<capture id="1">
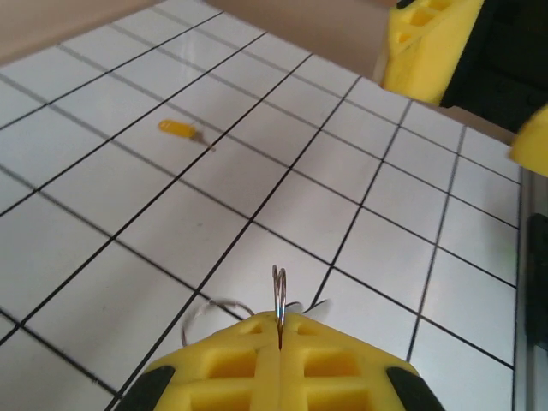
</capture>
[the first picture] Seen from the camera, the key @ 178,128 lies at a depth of 43.9cm.
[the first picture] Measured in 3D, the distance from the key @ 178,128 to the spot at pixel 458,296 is 38.8cm.
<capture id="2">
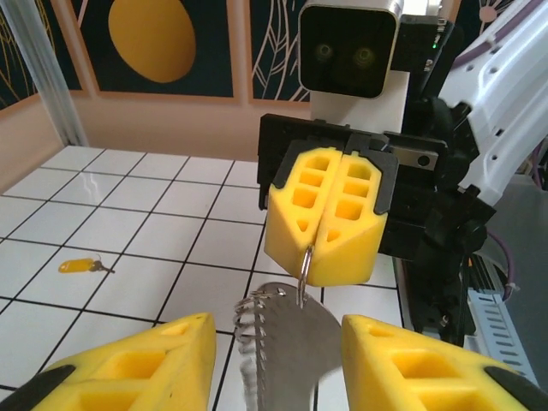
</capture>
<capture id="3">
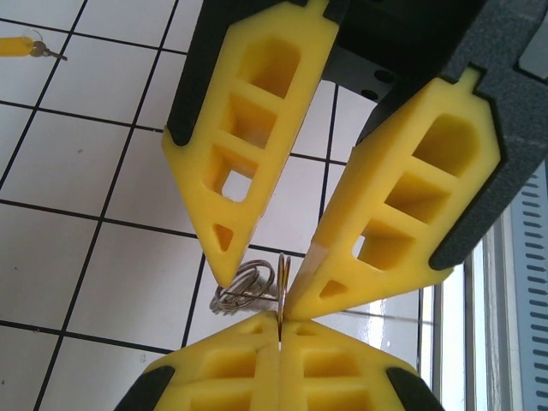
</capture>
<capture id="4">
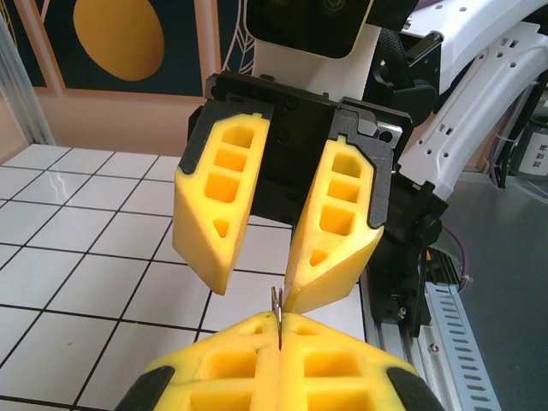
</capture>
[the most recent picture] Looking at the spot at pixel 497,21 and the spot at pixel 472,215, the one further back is the spot at pixel 472,215.
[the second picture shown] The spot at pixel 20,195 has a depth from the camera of 61.9cm.
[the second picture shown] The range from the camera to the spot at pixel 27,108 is 71.2cm.
